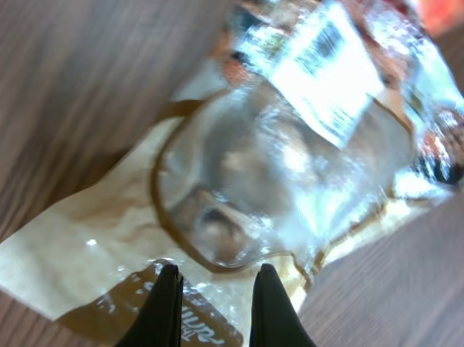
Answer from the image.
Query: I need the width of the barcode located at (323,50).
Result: approximately 0.4 inches
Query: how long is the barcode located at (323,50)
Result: approximately 0.8 inches
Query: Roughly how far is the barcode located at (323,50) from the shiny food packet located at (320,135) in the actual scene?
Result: approximately 1.4 inches
